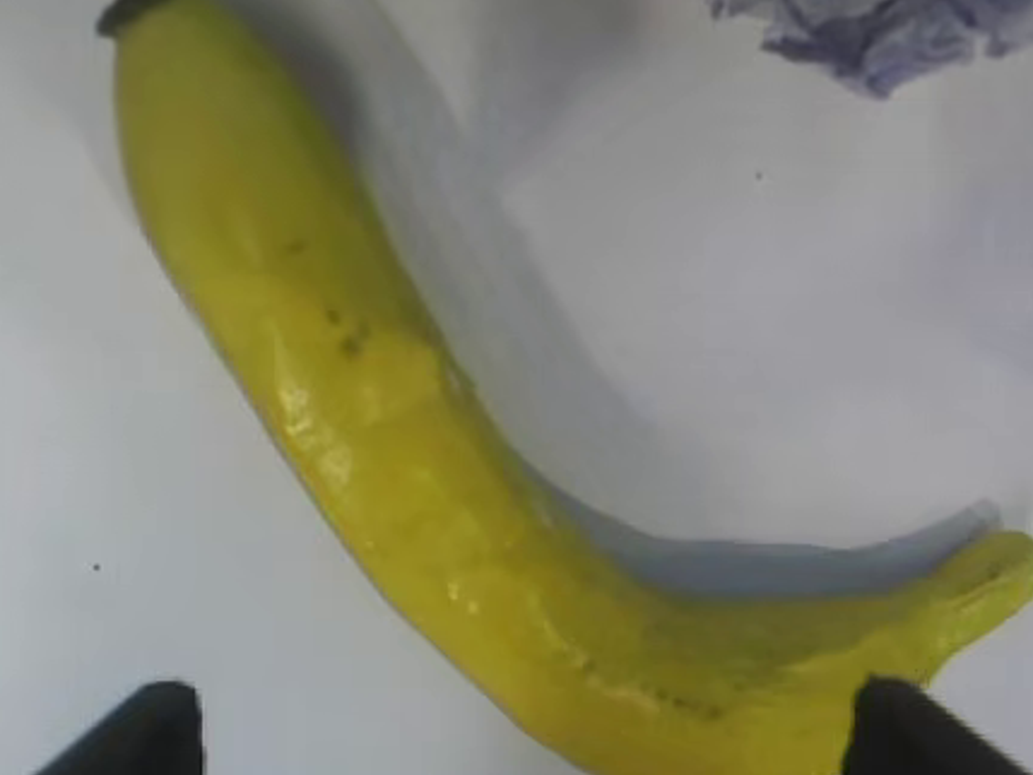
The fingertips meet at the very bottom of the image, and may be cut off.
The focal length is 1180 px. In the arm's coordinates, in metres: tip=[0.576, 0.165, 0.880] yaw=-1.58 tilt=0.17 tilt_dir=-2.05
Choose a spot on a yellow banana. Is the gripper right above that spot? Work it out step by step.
Yellow banana: at (704, 701)
Spot straight below the gripper: (453, 470)
Offset right in the picture ~ 0.044 m
Offset up in the picture ~ -0.049 m
Picture right, in the arm's axes = (cos(yaw), sin(yaw)) = (cos(-1.58), sin(-1.58)) = (-0.009, -1.000)
Picture up, in the arm's axes = (-sin(yaw), cos(yaw)) = (1.000, -0.009)
Move = offset right * picture right + offset up * picture up = 0.044 * (-0.009, -1.000) + (-0.049) * (1.000, -0.009) = (-0.049, -0.044) m
New position = tip + move = (0.576, 0.165) + (-0.049, -0.044) = (0.527, 0.121) m
Length of the move = sqrt((-0.049)**2 + (-0.044)**2) = 0.066 m
Lined up (within 0.02 m)? 0.066 >= 0.02, so no
